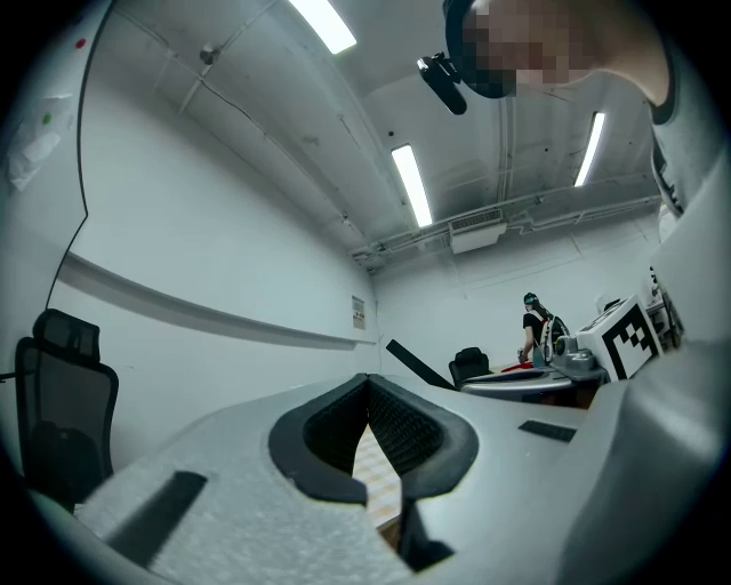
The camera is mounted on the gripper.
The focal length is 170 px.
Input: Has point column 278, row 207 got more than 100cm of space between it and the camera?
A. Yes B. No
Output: A.
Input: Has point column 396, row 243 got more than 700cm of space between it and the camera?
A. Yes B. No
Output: B.
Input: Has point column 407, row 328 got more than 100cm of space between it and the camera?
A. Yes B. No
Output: A.
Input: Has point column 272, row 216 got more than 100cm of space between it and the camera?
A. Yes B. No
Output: A.
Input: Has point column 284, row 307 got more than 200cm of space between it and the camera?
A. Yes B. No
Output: B.
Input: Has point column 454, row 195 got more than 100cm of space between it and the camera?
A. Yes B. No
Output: A.
